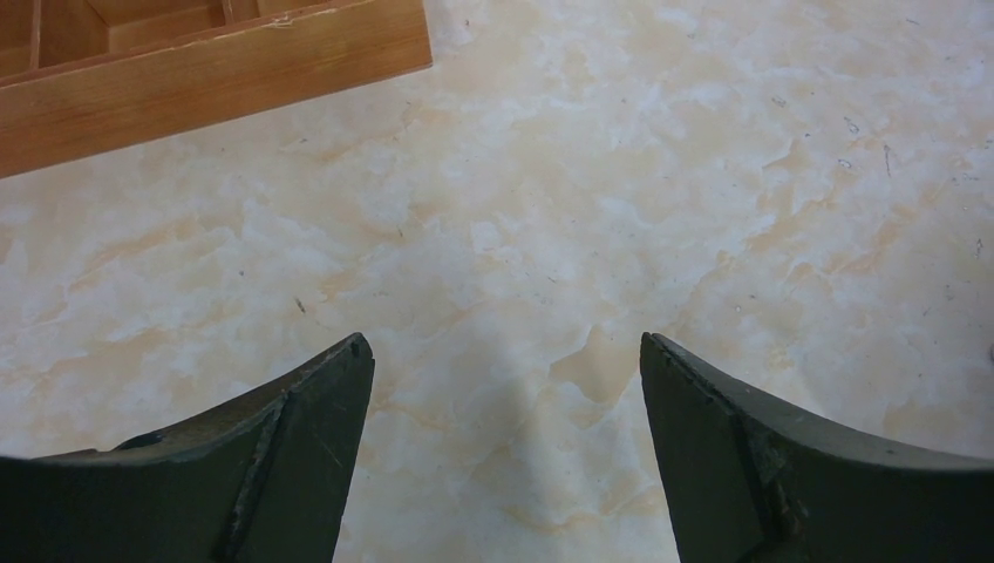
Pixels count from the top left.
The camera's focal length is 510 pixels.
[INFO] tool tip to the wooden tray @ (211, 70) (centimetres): 20.5
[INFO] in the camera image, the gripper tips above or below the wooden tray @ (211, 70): below
